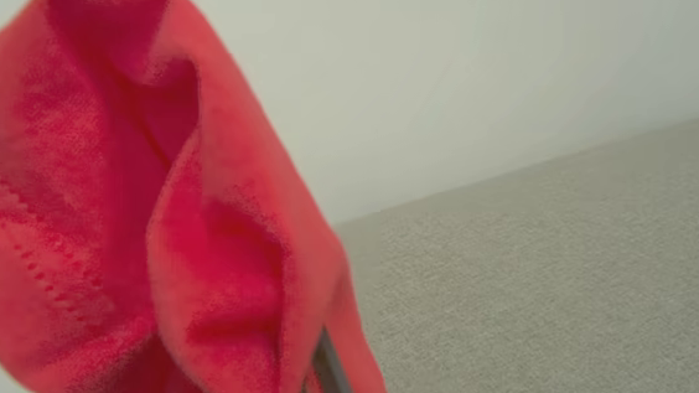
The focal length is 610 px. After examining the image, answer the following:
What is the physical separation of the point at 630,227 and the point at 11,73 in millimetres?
415

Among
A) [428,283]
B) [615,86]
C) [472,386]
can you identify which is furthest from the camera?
[615,86]

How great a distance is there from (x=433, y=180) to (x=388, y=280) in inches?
10.65

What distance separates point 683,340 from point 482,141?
14.51 inches

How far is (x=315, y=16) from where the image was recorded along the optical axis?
0.555 metres

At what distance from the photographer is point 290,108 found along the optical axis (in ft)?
1.883

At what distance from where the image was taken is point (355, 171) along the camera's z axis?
0.618 m

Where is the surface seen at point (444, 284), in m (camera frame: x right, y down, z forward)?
(0.060, 0.056, 0.385)

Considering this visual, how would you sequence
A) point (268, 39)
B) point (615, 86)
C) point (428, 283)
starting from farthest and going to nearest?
1. point (615, 86)
2. point (268, 39)
3. point (428, 283)

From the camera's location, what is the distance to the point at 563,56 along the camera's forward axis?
0.657 metres

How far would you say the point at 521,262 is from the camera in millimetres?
397

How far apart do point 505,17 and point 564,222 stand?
25.9cm

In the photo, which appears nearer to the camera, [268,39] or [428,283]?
[428,283]

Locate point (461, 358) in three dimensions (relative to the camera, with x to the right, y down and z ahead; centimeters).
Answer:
(6.1, 8.7, 31.9)

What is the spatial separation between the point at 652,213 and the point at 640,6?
31.5 centimetres

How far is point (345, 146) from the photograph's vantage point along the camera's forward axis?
23.86 inches

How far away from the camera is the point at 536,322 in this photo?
33.9 centimetres

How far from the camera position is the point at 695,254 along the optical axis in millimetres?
385

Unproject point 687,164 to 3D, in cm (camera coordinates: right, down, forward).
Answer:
(26.5, -2.4, 50.1)

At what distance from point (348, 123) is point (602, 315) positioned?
32.6cm

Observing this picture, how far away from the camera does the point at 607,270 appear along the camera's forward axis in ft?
1.243

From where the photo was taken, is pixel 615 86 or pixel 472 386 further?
pixel 615 86
